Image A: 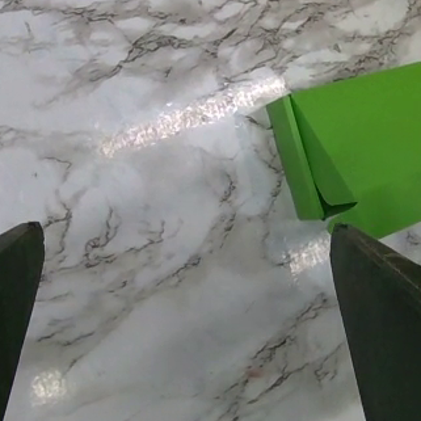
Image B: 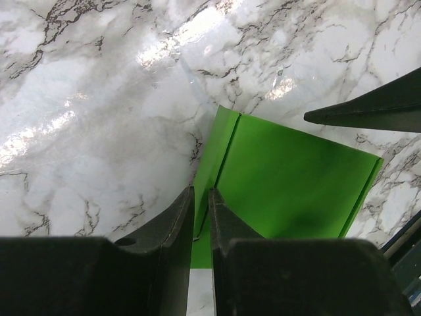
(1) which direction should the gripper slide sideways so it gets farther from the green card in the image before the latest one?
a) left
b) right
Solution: a)
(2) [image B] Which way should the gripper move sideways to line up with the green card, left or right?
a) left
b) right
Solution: b)
